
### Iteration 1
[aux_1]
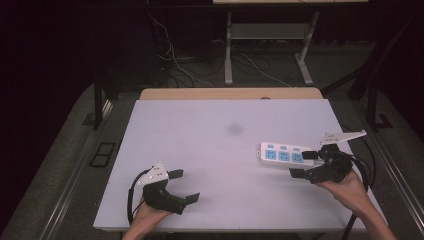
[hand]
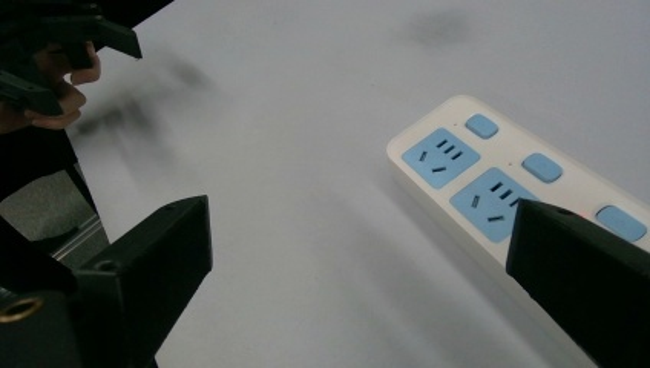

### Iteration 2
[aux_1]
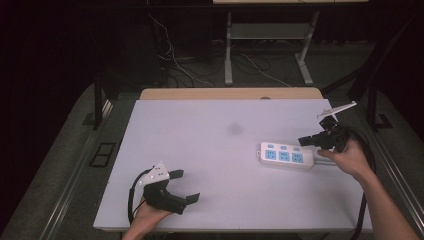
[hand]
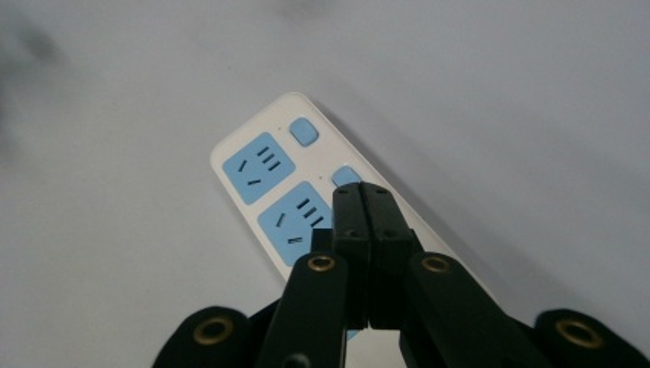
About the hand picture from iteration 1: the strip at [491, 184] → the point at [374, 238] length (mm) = 76
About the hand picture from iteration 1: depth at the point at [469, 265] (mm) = 189
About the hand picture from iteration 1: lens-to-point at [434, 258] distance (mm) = 198
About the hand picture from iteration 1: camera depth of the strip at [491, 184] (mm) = 181
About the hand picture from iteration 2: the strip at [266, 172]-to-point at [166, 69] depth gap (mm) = 94
